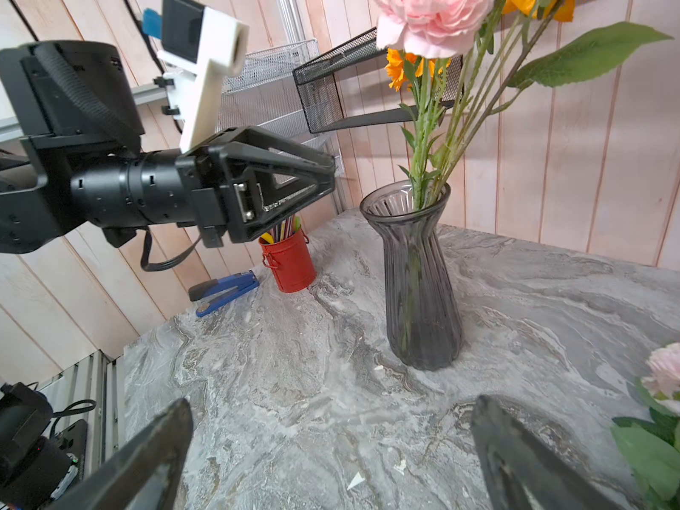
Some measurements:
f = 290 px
Would you say the vase at (422, 283) or the spot at pixel (398, 358) is farther from the camera?

spot at pixel (398, 358)

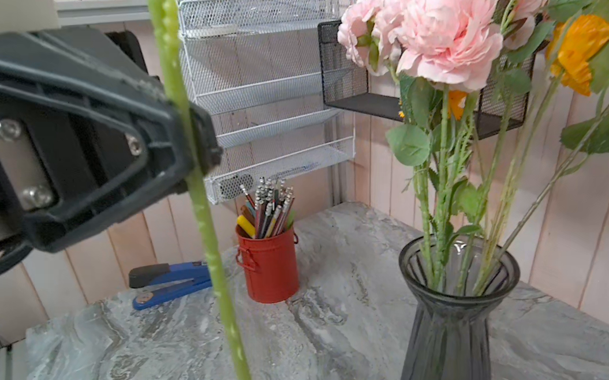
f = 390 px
Would you say the vase at (449, 362) or the spot at pixel (340, 206) is farther from the camera?

spot at pixel (340, 206)

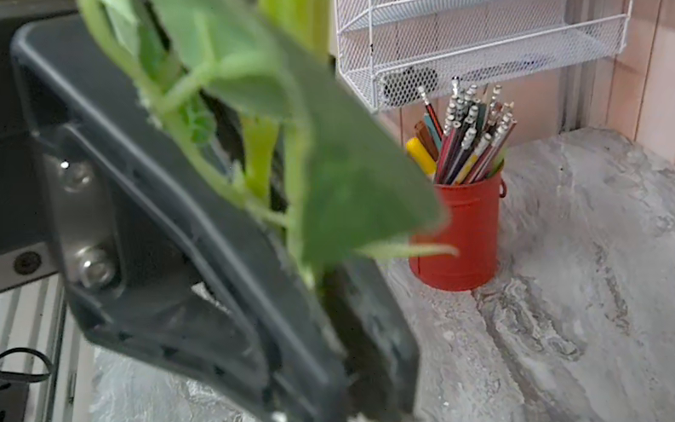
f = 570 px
Would you say the spot at pixel (605, 69) or the spot at pixel (493, 233) is farther from the camera?

spot at pixel (605, 69)

